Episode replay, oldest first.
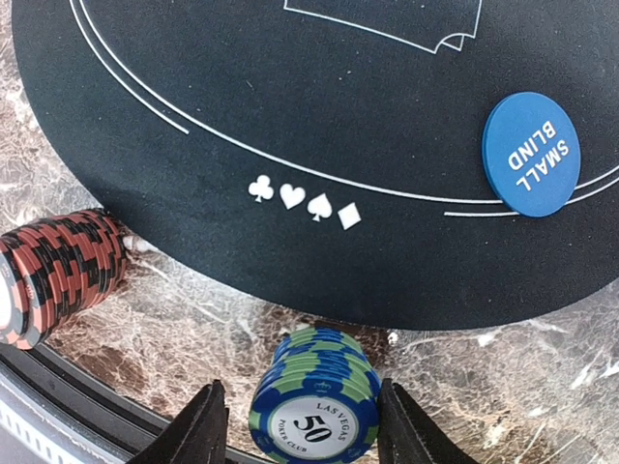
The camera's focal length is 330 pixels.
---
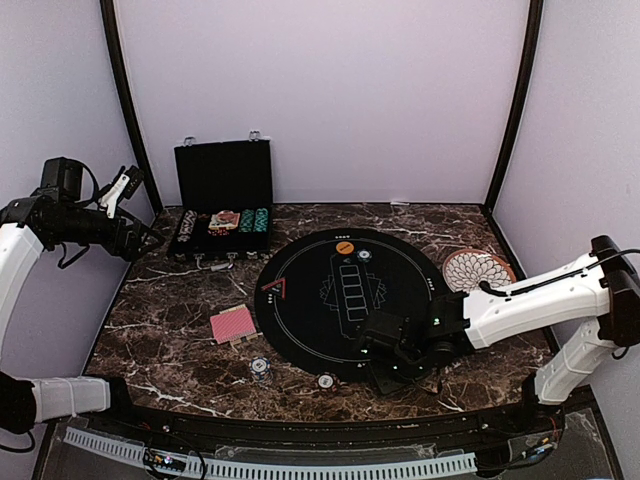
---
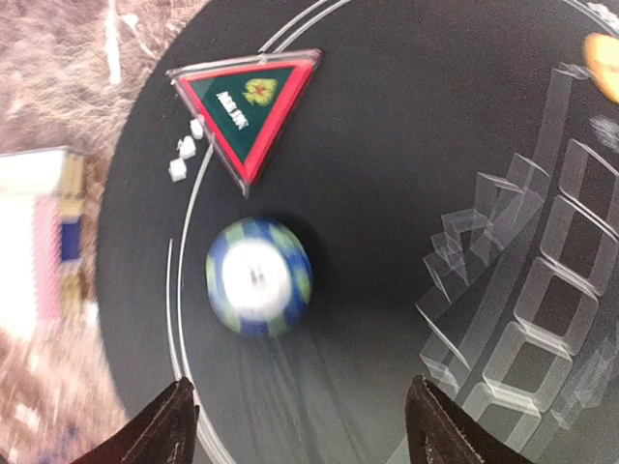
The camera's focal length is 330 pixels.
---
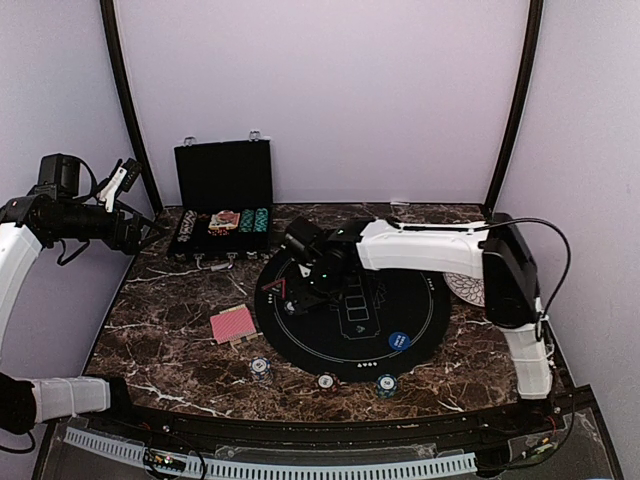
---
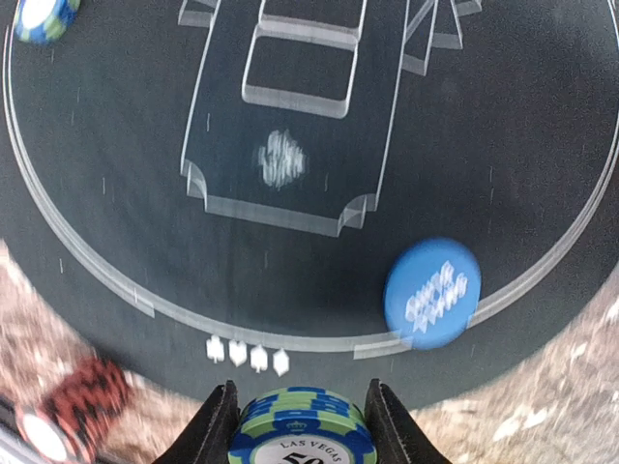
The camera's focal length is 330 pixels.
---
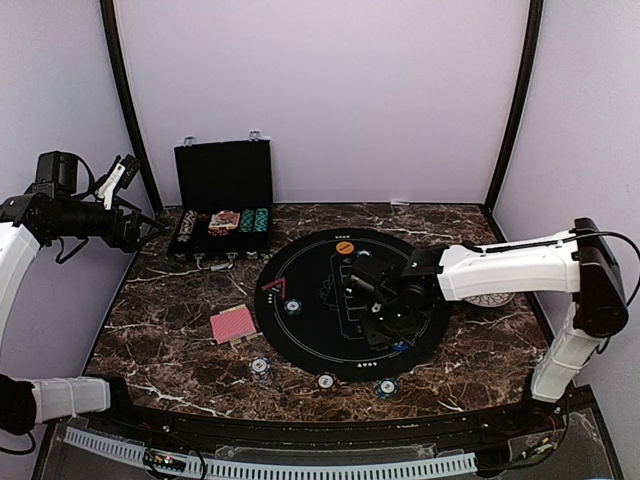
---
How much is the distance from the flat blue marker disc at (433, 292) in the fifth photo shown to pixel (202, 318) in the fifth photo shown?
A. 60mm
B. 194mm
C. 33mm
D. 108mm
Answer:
D
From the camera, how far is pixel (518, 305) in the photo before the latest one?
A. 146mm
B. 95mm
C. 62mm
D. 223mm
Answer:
A
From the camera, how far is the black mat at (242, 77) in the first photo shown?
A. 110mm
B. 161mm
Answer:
A
